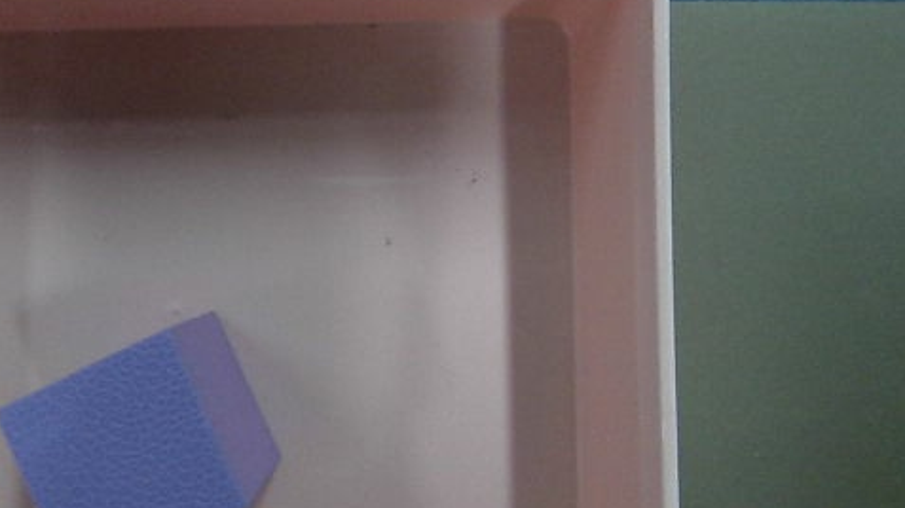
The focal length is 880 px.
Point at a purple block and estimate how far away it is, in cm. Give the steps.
Location: (148, 448)
Edges: (35, 500), (253, 398)
Apparent span = sqrt((253 - 35)^2 + (500 - 398)^2) = 241 px
Actual span ≈ 7.9 cm
Depth = focal length * actual span / apparent span = 880 * 7.9 / 241 = 28.8 cm
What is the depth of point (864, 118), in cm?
33.2
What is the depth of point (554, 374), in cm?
33.0
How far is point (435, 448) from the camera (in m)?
0.330
